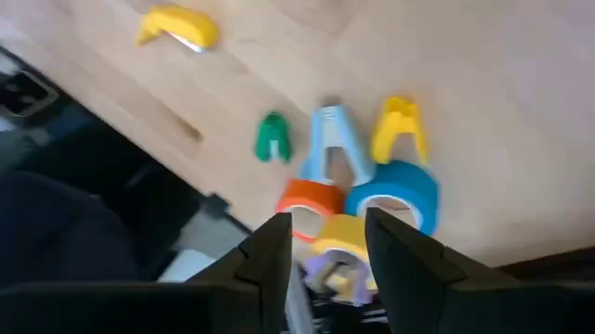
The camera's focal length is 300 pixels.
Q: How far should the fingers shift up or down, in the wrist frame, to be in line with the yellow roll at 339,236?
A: down 6.3 centimetres
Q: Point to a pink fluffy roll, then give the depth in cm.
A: This image doesn't seem to have a pink fluffy roll in it.
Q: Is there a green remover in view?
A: yes
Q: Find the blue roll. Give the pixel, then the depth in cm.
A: 398,193, 19.2 centimetres
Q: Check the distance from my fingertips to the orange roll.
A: about 12.8 centimetres
